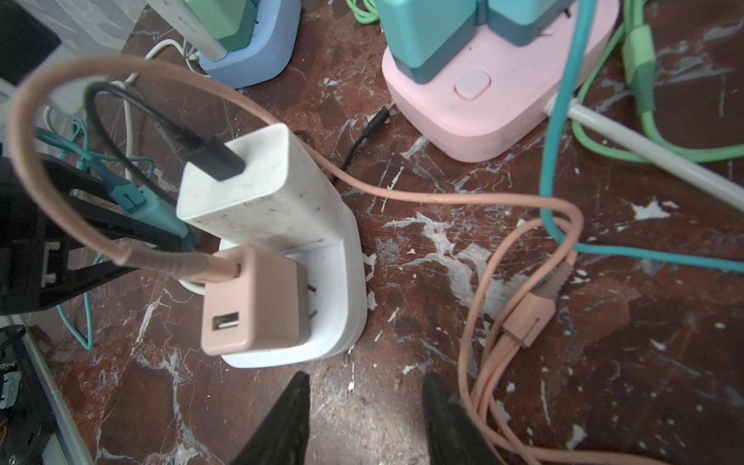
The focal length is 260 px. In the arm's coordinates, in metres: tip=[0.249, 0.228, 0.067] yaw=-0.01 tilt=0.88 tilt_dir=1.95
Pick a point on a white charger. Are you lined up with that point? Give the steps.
White charger: at (258, 189)
Going straight down, the gripper lands at: (404, 363)
Error right in the picture: about -0.029 m
Error up in the picture: about 0.065 m
Picture right, in the arm's axes = (cos(yaw), sin(yaw)) = (cos(-0.01), sin(-0.01)) = (1.000, -0.010)
Picture up, in the arm's axes = (-sin(yaw), cos(yaw)) = (0.010, 1.000)
Move = error right * picture right + error up * picture up = -0.029 * (1.000, -0.010) + 0.065 * (0.010, 1.000) = (-0.028, 0.065) m
Target = tip + move = (0.249, 0.228) + (-0.028, 0.065) = (0.221, 0.293) m
Length of the move = sqrt((-0.028)^2 + 0.065^2) = 0.071 m
Lined up (within 0.02 m)? 0.071 >= 0.02, so no
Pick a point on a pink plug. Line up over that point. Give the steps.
Pink plug: at (254, 299)
Going straight down, the gripper lands at: (404, 363)
Error right in the picture: about -0.038 m
Error up in the picture: about 0.028 m
Picture right, in the arm's axes = (cos(yaw), sin(yaw)) = (cos(-0.01), sin(-0.01)) = (1.000, -0.010)
Picture up, in the arm's axes = (-sin(yaw), cos(yaw)) = (0.010, 1.000)
Move = error right * picture right + error up * picture up = -0.038 * (1.000, -0.010) + 0.028 * (0.010, 1.000) = (-0.038, 0.028) m
Target = tip + move = (0.249, 0.228) + (-0.038, 0.028) = (0.211, 0.256) m
Length of the move = sqrt((-0.038)^2 + 0.028^2) = 0.047 m
Lined up already (within 0.02 m)? 0.047 >= 0.02, so no
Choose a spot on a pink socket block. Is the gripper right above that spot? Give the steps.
Pink socket block: at (483, 101)
Going straight down, the gripper lands at: (404, 363)
Error right in the picture: about 0.058 m
Error up in the picture: about 0.120 m
Picture right, in the arm's axes = (cos(yaw), sin(yaw)) = (cos(-0.01), sin(-0.01)) = (1.000, -0.010)
Picture up, in the arm's axes = (-sin(yaw), cos(yaw)) = (0.010, 1.000)
Move = error right * picture right + error up * picture up = 0.058 * (1.000, -0.010) + 0.120 * (0.010, 1.000) = (0.059, 0.119) m
Target = tip + move = (0.249, 0.228) + (0.059, 0.119) = (0.308, 0.347) m
Length of the move = sqrt(0.059^2 + 0.119^2) = 0.133 m
Lined up (within 0.02 m)? 0.133 >= 0.02, so no
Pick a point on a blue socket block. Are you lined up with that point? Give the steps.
Blue socket block: at (258, 52)
Going straight down, the gripper lands at: (404, 363)
Error right in the picture: about -0.108 m
Error up in the picture: about 0.234 m
Picture right, in the arm's axes = (cos(yaw), sin(yaw)) = (cos(-0.01), sin(-0.01)) = (1.000, -0.010)
Picture up, in the arm's axes = (-sin(yaw), cos(yaw)) = (0.010, 1.000)
Move = error right * picture right + error up * picture up = -0.108 * (1.000, -0.010) + 0.234 * (0.010, 1.000) = (-0.106, 0.235) m
Target = tip + move = (0.249, 0.228) + (-0.106, 0.235) = (0.143, 0.463) m
Length of the move = sqrt((-0.106)^2 + 0.235^2) = 0.258 m
Lined up (within 0.02 m)? 0.258 >= 0.02, so no
